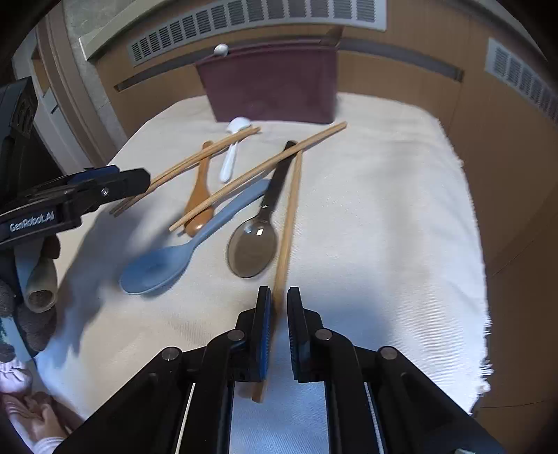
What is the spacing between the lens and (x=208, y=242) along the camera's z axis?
167 millimetres

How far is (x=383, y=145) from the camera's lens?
0.699 feet

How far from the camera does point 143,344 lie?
0.12 m

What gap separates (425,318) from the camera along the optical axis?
0.356 feet

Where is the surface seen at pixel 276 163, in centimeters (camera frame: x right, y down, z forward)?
(-0.2, -7.4, 20.7)

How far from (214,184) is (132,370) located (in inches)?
7.30

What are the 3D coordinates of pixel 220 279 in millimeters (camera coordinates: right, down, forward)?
(-41, 30, 149)

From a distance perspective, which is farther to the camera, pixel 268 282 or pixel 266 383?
pixel 268 282

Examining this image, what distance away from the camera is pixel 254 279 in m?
0.14

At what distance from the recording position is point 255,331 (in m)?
0.08

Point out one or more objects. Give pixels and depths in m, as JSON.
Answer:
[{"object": "cream cloth", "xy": [384, 210], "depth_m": 0.163}, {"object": "single chopstick", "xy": [288, 224], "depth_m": 0.165}, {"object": "black-handled metal spoon", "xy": [260, 224], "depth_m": 0.164}]

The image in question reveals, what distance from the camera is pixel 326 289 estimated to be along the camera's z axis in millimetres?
135

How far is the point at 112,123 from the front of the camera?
501 mm

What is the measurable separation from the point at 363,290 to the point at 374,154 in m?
0.15

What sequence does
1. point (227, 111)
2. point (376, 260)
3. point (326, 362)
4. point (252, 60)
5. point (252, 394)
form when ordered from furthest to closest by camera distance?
point (227, 111), point (252, 60), point (376, 260), point (252, 394), point (326, 362)

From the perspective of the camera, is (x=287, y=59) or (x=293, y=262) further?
(x=287, y=59)

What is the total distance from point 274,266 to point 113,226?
0.20 metres

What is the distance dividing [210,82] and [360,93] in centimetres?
25.7
